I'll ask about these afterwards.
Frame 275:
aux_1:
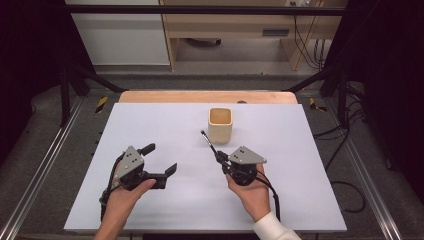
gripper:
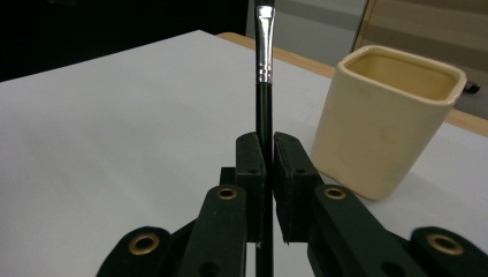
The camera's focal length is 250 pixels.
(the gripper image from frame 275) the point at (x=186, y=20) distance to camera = 1.267 meters
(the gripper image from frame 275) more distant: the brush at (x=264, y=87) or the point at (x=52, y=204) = The point at (x=52, y=204)
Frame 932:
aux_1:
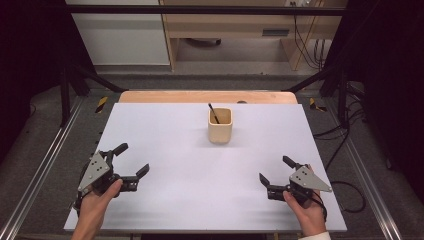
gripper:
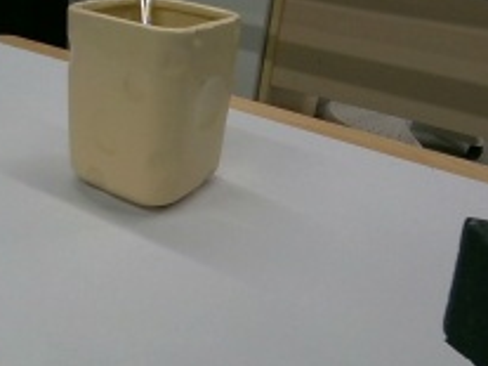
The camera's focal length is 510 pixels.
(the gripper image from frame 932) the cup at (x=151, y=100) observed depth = 0.270 meters
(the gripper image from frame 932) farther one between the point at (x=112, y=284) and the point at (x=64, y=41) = The point at (x=64, y=41)
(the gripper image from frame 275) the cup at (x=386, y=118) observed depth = 0.177 meters
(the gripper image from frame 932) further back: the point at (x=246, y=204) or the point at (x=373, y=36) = The point at (x=373, y=36)
